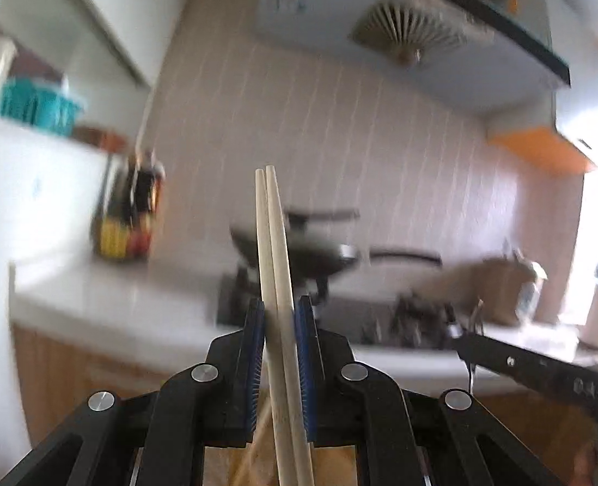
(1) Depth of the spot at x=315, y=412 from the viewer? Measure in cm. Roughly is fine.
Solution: 8
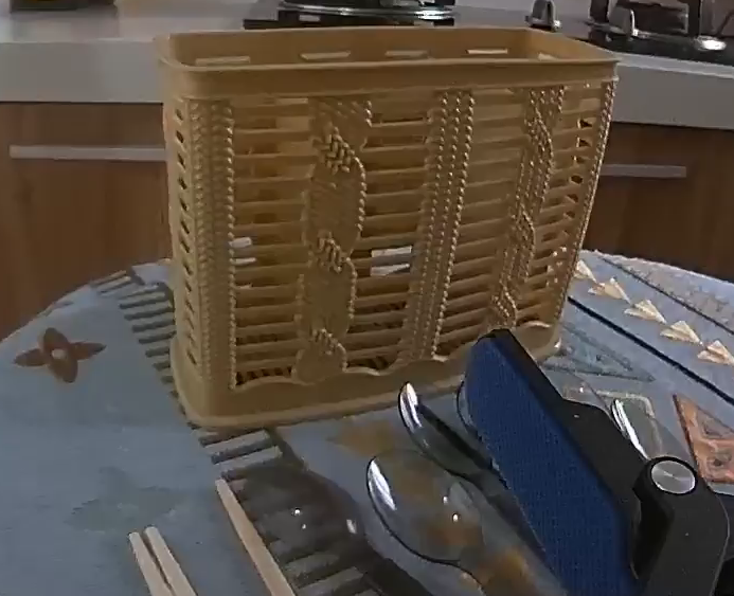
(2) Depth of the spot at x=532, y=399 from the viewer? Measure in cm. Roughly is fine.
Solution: 10
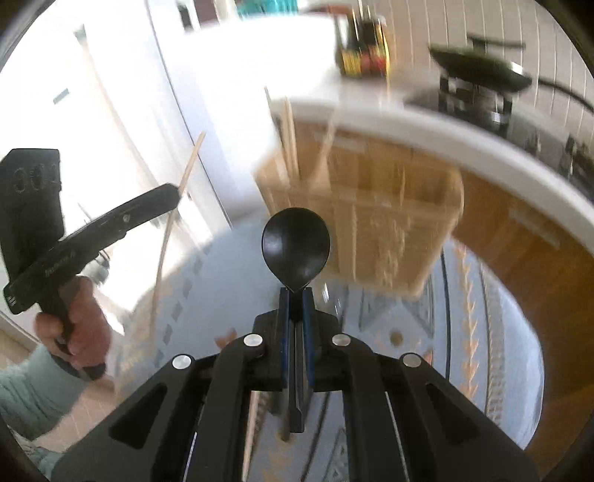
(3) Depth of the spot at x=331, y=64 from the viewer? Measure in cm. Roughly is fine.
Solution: 60
